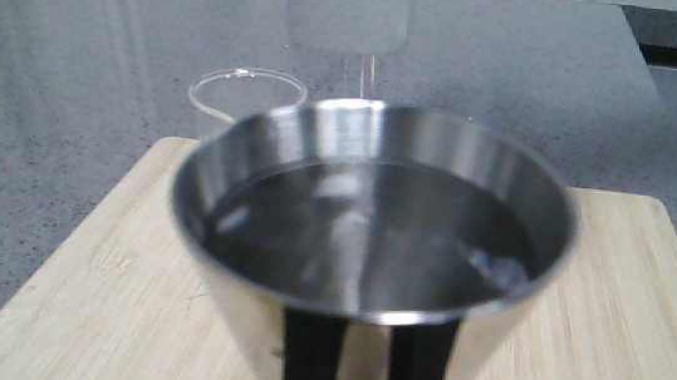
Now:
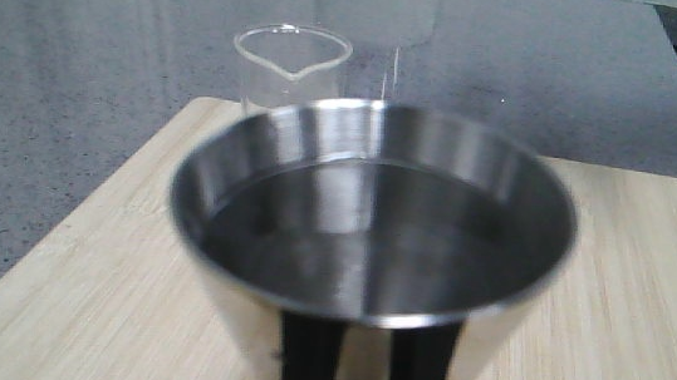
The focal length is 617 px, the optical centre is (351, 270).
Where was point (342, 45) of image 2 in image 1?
[298, 88]
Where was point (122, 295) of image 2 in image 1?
[87, 359]
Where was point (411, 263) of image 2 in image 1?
moved
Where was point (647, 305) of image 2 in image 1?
[610, 335]
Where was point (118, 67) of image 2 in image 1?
[85, 106]
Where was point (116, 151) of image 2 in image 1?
[83, 197]
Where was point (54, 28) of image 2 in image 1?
[20, 67]
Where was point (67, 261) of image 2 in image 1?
[31, 325]
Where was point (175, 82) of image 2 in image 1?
[142, 118]
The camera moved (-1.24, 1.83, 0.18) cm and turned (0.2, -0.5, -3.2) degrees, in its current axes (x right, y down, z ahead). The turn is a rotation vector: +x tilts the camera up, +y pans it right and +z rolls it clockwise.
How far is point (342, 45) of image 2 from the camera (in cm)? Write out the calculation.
Match in image 1: (298, 88)
Lens distortion: small
Without the rotation = (298, 88) rotated by (-0.2, 0.5, 3.2) degrees = (314, 88)
Shift in y = 88 - 45 = 43 px
Pixels from centre = 88 - 270 = -182 px
Depth = (focal length · move down - pixels from centre · move ahead) / shift = (617 · 1.83 - (-182) · 0.18) / 43 = (1129.11 - (-32.76)) / 43 = 1161.87 / 43 = 27.0 cm
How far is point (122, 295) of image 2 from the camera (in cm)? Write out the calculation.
Match in image 1: (87, 359)
Lens distortion: small
Without the rotation = (87, 359) rotated by (-0.2, 0.5, 3.2) degrees = (89, 346)
Shift in y = 346 - 295 = 51 px
Pixels from centre = 346 - 270 = 76 px
Depth = (focal length · move down - pixels from centre · move ahead) / shift = (617 · 1.83 - 76 · 0.18) / 51 = (1129.11 - 13.68) / 51 = 1115.43 / 51 = 21.9 cm
